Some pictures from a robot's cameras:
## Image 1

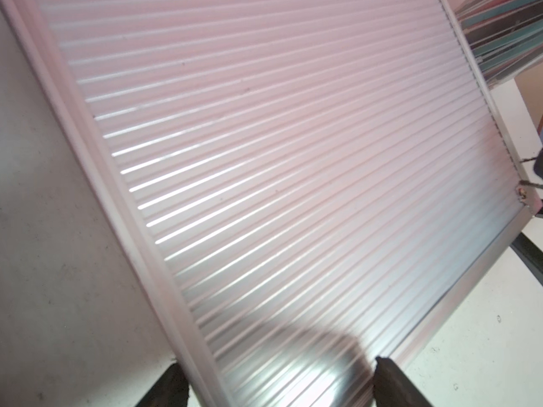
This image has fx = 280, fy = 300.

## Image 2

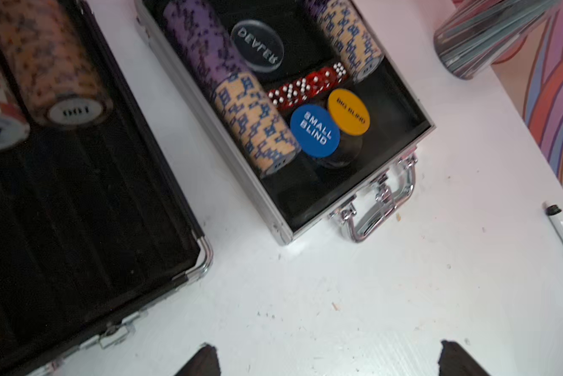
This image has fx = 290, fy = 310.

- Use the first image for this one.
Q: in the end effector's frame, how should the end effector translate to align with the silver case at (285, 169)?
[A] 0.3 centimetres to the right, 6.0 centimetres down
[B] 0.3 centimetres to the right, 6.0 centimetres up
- [B] 0.3 centimetres to the right, 6.0 centimetres up
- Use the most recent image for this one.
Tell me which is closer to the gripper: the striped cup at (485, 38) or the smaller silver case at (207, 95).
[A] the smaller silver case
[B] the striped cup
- [A] the smaller silver case
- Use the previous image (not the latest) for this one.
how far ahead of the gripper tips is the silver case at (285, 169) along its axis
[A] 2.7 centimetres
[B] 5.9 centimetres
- [A] 2.7 centimetres
